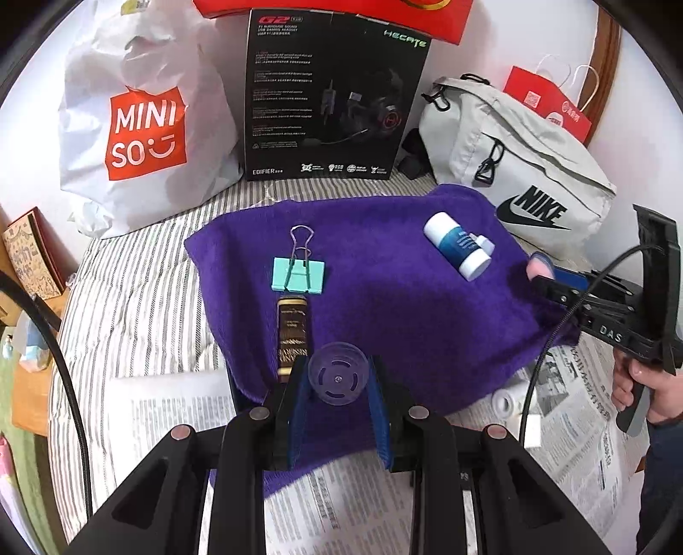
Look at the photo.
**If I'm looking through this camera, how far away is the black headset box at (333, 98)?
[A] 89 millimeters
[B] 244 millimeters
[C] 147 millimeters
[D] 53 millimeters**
B

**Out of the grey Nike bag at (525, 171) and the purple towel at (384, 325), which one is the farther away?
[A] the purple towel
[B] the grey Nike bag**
B

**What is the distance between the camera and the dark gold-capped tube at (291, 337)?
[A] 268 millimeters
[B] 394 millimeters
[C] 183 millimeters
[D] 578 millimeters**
C

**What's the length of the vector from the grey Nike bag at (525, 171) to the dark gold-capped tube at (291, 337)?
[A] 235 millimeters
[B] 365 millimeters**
B

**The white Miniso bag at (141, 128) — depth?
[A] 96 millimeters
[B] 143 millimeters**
B

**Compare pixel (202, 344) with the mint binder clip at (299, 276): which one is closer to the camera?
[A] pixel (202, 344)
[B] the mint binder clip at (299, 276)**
A

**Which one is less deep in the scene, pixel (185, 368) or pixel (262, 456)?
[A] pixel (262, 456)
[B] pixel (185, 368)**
A

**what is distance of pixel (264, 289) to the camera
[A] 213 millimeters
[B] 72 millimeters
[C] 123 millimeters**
A

